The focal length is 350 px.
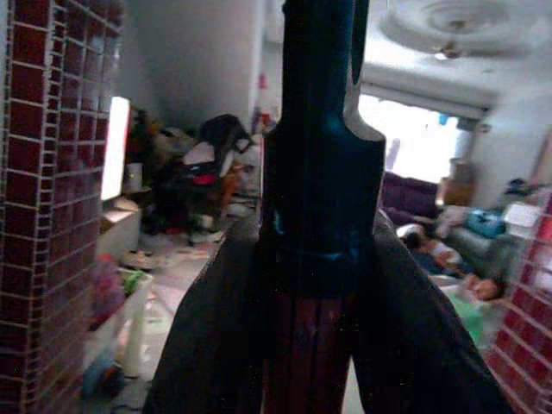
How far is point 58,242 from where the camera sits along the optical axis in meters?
0.583

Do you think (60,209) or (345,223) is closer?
(345,223)

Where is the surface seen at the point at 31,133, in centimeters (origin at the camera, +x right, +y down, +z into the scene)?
(-35.4, -10.4, 50.2)

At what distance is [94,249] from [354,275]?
0.773m

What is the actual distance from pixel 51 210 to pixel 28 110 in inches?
5.93

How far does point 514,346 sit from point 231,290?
859 mm

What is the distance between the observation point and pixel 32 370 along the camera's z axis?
595 millimetres

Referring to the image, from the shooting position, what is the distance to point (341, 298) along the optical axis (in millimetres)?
69

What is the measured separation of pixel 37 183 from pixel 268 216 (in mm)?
576

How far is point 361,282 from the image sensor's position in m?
0.069

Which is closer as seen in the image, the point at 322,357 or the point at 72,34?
the point at 322,357

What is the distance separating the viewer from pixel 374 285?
67mm

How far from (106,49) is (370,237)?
0.678 metres

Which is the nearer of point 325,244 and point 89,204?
point 325,244

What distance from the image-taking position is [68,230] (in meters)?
0.606

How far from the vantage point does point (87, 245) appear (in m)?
0.690

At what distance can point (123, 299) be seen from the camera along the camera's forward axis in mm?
1057

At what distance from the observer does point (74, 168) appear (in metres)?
0.583

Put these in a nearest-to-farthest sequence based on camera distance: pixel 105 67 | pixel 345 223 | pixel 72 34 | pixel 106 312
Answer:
pixel 345 223
pixel 72 34
pixel 105 67
pixel 106 312

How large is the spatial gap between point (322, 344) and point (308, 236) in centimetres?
2.5

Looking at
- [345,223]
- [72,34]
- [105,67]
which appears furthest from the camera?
[105,67]

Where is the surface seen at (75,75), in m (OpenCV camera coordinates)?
(-0.309, -0.198, 0.534)

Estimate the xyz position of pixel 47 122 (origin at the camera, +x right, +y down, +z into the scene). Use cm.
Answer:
(-33.0, -11.9, 50.0)
